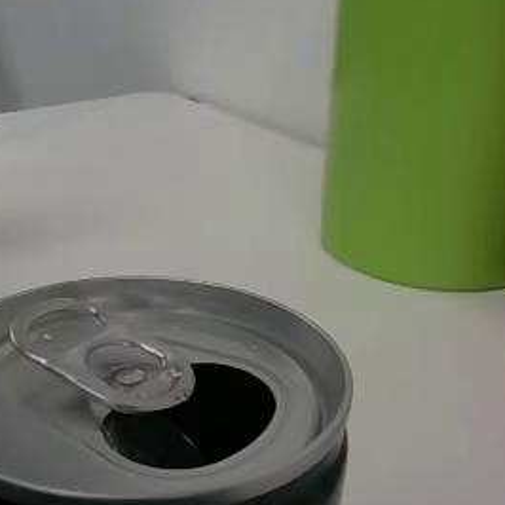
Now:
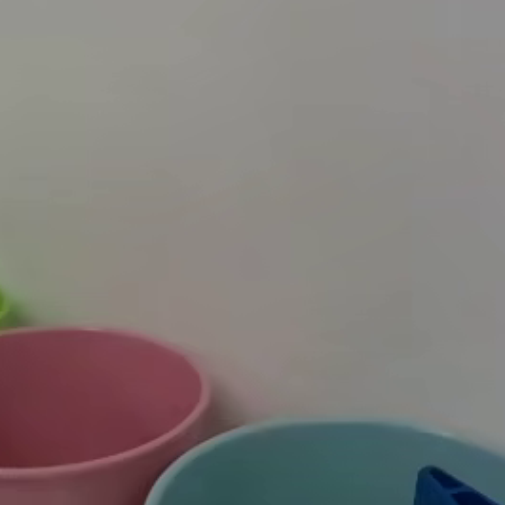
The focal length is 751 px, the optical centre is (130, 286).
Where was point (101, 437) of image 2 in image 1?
out of view
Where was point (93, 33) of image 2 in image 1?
out of view
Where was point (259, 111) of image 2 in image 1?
out of view
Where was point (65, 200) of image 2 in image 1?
out of view
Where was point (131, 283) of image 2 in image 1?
out of view
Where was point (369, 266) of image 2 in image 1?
out of view
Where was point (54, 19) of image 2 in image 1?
out of view
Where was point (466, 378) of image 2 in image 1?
out of view
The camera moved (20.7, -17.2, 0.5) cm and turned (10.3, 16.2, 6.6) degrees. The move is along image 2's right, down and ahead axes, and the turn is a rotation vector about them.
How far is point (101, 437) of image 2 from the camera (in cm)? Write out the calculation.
In image 1: out of view, so can't triangulate
Estimated depth ≈ 45.7 cm
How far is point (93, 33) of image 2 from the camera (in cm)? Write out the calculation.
In image 1: out of view, so can't triangulate
Estimated depth ≈ 43.6 cm
